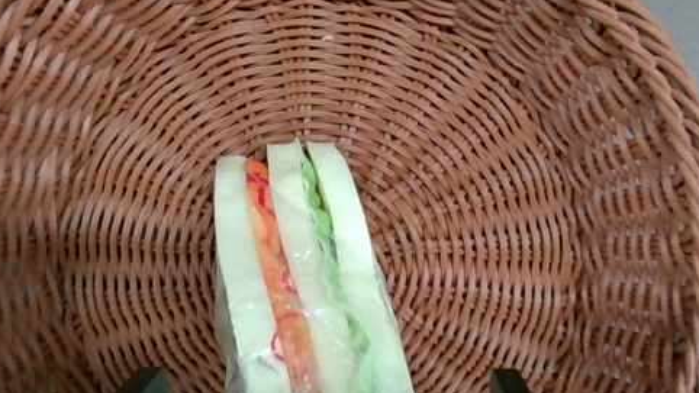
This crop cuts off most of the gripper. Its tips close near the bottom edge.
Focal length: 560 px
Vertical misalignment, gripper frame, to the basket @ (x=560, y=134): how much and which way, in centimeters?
6.7 cm up.

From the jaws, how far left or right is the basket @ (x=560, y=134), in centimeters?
8.9 cm to the right.

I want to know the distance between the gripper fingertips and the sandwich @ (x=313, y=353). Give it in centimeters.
1.1 cm.

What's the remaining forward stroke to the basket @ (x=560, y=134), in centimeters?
7.9 cm.

